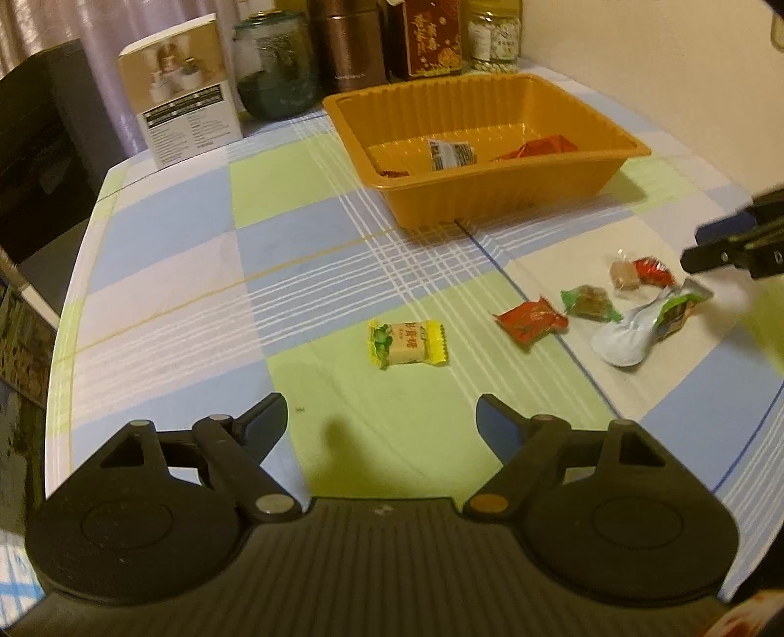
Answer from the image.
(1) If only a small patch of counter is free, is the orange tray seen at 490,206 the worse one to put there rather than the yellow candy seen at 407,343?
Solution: yes
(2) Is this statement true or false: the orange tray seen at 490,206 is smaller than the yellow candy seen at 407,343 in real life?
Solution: false
